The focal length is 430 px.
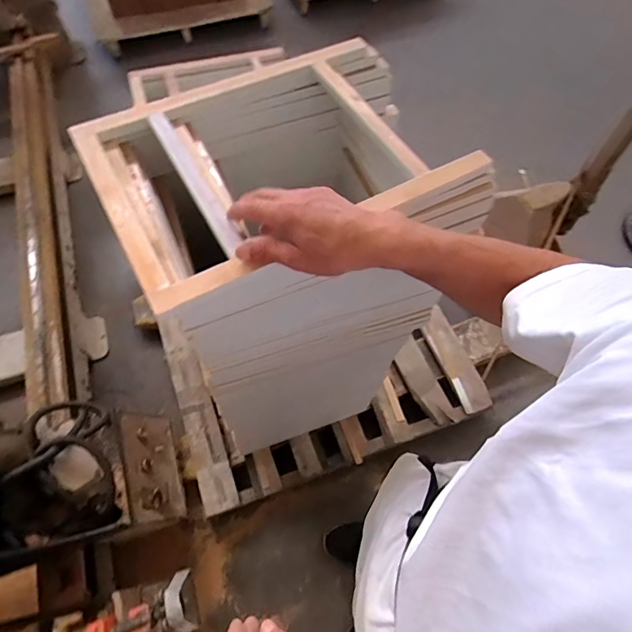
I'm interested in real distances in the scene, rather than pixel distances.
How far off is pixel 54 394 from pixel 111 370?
1.145 ft

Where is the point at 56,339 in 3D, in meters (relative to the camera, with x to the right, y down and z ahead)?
(-0.836, 0.075, 1.379)

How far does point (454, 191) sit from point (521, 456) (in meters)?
0.32

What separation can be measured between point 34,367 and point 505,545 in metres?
1.39

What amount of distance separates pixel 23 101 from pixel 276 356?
190.7 cm

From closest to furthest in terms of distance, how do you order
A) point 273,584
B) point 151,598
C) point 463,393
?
point 151,598
point 273,584
point 463,393

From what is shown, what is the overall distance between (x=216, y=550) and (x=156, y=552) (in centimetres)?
17.7

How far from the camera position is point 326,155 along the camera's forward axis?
2.298 ft

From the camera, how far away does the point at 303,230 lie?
0.37 meters

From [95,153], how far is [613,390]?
52.3 centimetres

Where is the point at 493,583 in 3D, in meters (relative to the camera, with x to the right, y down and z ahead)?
(0.108, 0.163, 0.261)

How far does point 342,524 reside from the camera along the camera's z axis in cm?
138.2

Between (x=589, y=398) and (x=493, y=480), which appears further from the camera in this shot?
(x=493, y=480)

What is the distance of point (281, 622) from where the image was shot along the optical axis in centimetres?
124.5

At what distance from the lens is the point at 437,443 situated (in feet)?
4.69

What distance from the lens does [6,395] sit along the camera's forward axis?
1.49m

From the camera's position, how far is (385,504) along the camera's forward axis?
542mm

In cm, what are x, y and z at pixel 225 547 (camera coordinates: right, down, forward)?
(-28.0, 72.0, 133.1)

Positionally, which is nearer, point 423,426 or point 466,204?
point 466,204

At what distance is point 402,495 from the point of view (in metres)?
0.53

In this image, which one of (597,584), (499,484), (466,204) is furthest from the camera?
(466,204)

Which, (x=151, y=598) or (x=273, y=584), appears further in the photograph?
(x=273, y=584)

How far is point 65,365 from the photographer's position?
1.31 meters
